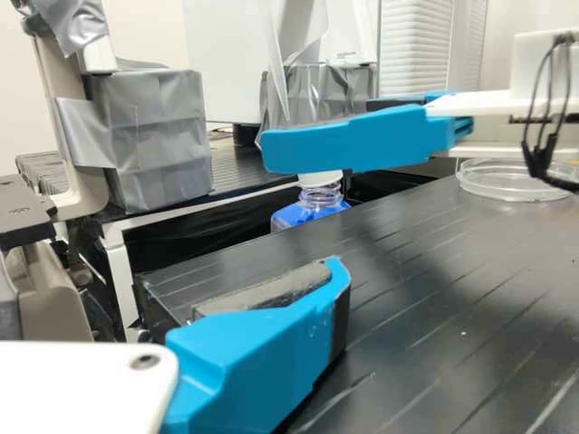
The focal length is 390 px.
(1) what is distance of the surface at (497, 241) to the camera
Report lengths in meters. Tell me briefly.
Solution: The surface at (497, 241) appears at a camera distance of 0.254m.
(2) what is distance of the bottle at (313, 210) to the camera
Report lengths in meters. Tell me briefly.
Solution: The bottle at (313, 210) appears at a camera distance of 0.342m.
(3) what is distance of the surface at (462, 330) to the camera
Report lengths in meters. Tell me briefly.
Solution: The surface at (462, 330) appears at a camera distance of 0.168m.
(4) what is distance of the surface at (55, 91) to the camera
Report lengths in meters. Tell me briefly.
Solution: The surface at (55, 91) appears at a camera distance of 0.294m.
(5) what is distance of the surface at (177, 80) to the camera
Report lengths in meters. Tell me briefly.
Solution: The surface at (177, 80) appears at a camera distance of 0.333m.
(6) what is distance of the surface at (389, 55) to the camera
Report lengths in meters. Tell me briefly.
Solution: The surface at (389, 55) appears at a camera distance of 0.480m.
